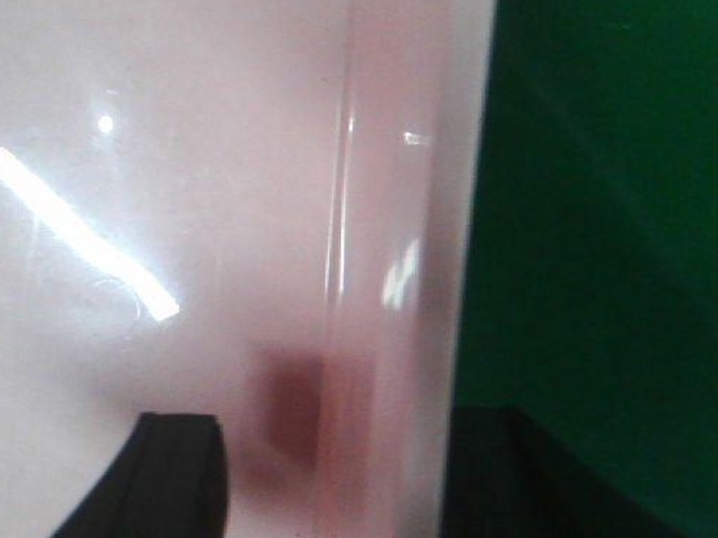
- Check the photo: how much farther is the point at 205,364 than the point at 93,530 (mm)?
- 83 millimetres
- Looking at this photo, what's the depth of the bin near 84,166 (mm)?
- 156 millimetres
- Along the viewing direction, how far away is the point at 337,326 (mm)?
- 167 millimetres
